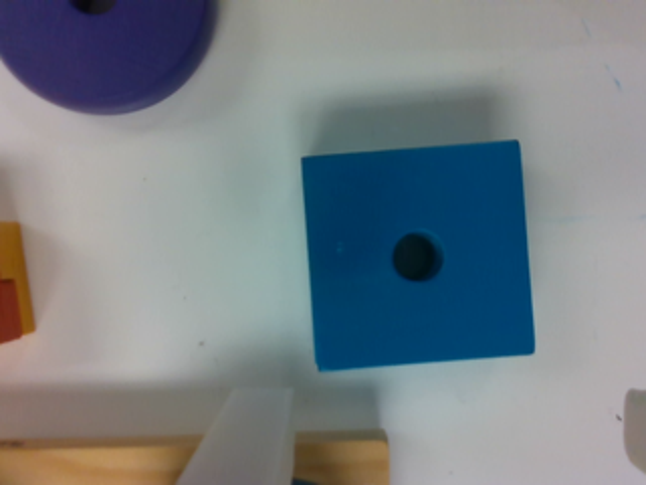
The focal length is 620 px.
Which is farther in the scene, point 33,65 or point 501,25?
point 501,25

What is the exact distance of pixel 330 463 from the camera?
0.21 metres

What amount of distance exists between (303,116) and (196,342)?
9.0 cm

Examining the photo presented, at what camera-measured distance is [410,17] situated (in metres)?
0.23

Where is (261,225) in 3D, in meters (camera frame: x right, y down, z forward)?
(-0.023, -0.006, 0.224)

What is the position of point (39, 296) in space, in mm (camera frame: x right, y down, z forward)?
(-101, 20, 221)

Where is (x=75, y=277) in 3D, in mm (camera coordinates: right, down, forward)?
(-89, 13, 222)

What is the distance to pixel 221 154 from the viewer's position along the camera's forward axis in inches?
8.80

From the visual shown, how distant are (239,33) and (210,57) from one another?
0.044 ft

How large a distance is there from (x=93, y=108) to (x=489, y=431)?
0.18 metres

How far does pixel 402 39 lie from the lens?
226 millimetres

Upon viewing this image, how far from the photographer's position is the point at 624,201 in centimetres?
22.7

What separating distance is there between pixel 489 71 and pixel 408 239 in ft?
0.24

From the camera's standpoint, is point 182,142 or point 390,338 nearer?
point 390,338

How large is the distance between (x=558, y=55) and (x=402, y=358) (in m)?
0.12

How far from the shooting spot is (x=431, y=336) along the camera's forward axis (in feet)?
0.64

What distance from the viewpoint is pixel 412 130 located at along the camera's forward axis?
8.88 inches

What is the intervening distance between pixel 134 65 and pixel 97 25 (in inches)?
0.68

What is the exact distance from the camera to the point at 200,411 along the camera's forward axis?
0.22m

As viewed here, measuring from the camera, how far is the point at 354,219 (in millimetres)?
195

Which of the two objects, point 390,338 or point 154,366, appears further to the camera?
point 154,366
